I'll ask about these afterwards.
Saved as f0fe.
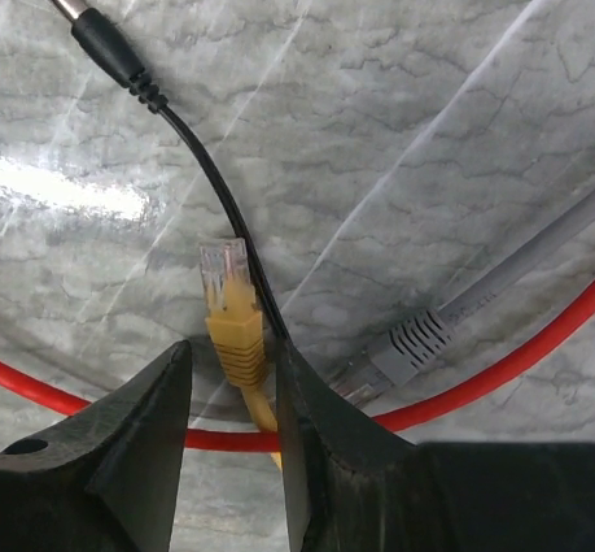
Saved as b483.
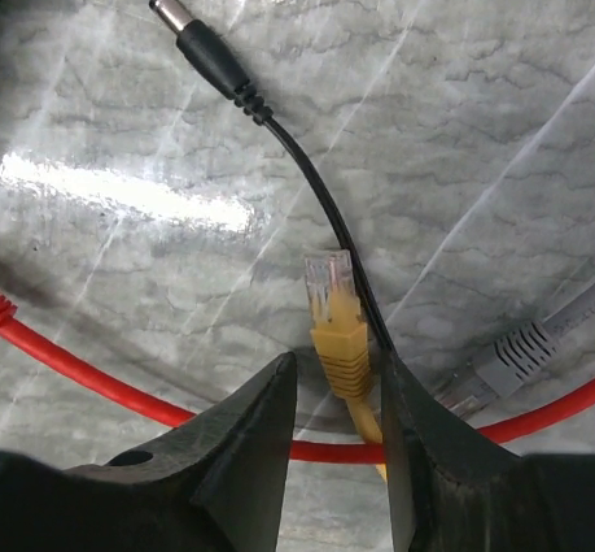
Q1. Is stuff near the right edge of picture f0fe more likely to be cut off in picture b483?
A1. yes

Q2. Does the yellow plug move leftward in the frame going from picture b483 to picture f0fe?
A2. yes

